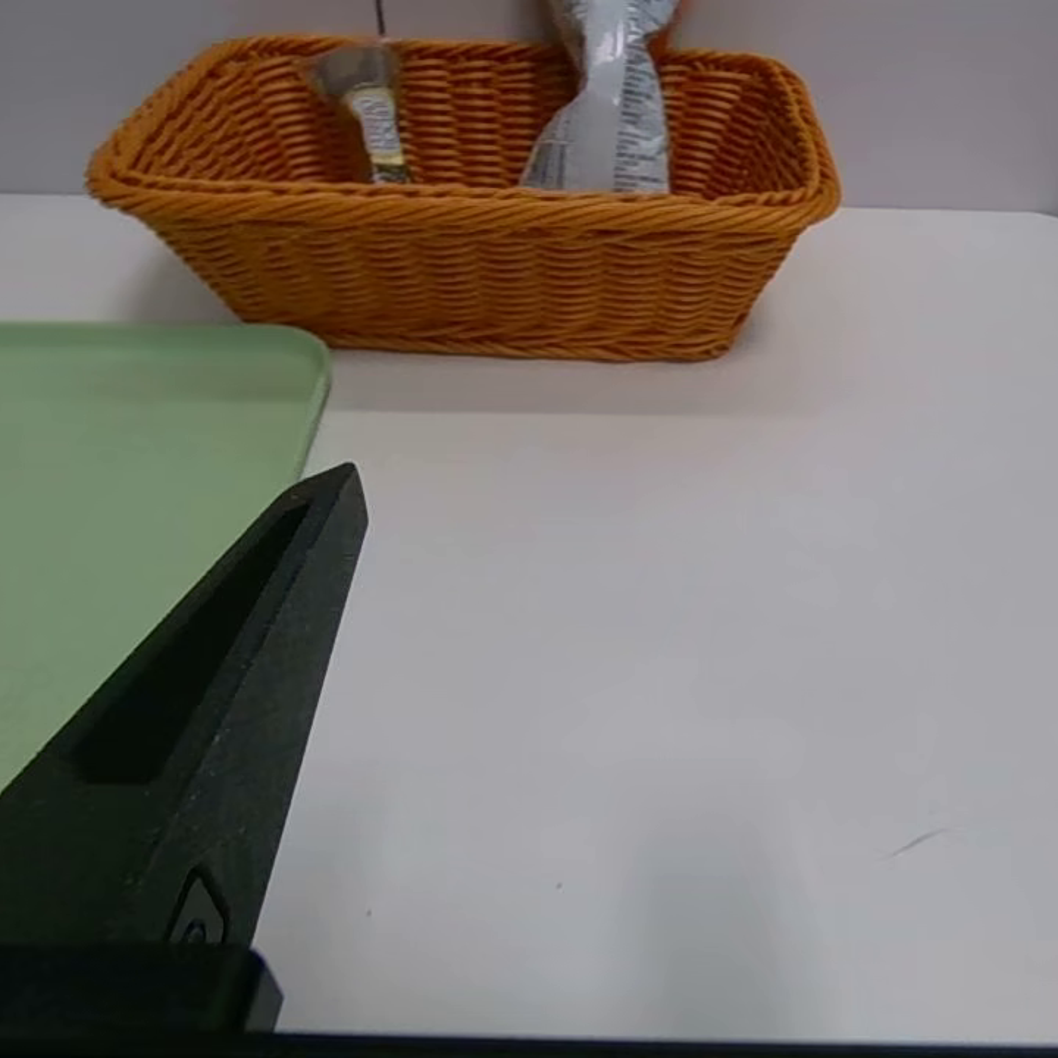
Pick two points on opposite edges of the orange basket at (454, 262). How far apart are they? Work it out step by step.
True size: about 27.6 cm
Edge pixels: (88, 180), (829, 213)
Size in pixels = sqrt((829 - 88)^2 + (213 - 180)^2) = 742 px
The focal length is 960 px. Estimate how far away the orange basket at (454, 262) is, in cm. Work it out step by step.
Depth = focal length * true size / size in pixels = 960 * 27.6 / 742 = 35.7 cm
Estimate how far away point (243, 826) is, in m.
0.088
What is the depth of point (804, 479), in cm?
38.2
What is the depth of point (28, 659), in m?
0.294
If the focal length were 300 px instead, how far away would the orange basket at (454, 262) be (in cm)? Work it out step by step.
Depth = focal length * true size / size in pixels = 300 * 27.6 / 742 = 11.2 cm
